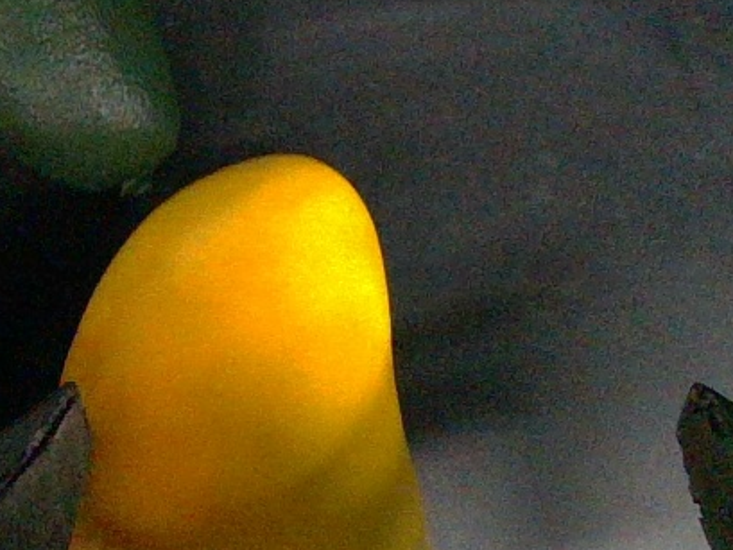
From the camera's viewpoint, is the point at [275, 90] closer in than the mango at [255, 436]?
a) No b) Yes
a) No
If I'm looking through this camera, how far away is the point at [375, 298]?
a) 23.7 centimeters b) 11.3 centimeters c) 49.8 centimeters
b) 11.3 centimeters
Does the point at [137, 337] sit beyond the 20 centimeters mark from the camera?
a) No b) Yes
a) No
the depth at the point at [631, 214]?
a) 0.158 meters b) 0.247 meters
a) 0.158 meters
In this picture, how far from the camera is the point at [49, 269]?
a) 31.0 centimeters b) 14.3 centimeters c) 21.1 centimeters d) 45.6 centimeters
b) 14.3 centimeters
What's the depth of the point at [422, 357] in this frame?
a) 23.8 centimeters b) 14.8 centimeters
b) 14.8 centimeters
